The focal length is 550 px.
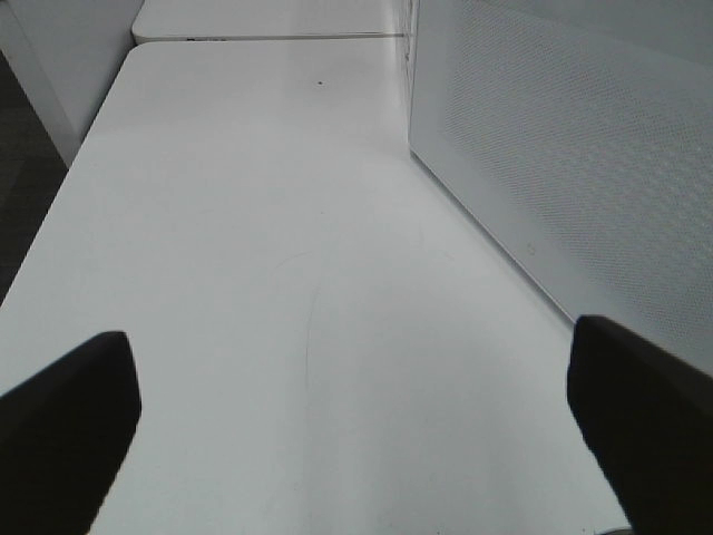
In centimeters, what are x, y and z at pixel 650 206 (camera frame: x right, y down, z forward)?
(16.3, -2.0, 30.5)

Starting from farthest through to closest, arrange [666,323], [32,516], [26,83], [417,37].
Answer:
[26,83]
[417,37]
[666,323]
[32,516]

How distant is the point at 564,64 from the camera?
1.061ft

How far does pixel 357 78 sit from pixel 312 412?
0.41 m

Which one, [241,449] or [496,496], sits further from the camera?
[241,449]

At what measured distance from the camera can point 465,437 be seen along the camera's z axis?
1.203 ft

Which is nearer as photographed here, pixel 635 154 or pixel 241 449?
pixel 635 154

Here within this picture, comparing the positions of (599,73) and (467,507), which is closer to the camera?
(599,73)

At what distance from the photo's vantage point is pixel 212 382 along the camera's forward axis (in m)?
0.40

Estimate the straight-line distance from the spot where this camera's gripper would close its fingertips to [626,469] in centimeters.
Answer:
5.4

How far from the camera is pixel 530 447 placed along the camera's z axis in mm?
361

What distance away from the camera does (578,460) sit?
0.35m

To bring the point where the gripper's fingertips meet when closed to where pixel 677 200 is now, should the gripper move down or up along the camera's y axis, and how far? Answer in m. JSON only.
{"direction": "up", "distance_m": 0.054}

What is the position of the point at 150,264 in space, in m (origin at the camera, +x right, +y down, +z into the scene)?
(-0.174, 0.018, 0.472)

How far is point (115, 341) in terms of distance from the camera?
0.368ft

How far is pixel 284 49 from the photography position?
69.2 cm

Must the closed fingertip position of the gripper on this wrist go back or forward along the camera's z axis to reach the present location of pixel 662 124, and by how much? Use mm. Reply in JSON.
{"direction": "forward", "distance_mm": 159}

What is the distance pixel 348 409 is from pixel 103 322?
0.677ft

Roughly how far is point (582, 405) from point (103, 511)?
331 mm

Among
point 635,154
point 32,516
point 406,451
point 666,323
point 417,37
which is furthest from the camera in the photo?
point 417,37

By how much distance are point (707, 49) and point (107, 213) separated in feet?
1.55

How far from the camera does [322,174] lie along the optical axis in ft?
1.77

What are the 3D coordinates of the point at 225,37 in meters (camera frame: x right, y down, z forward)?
(-0.166, -0.265, 0.713)

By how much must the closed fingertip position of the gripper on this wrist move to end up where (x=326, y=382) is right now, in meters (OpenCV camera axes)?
(-0.020, 0.068, 0.274)

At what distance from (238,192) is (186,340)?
0.535ft

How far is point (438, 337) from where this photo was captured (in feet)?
1.36

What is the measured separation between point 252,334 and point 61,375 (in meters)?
0.33
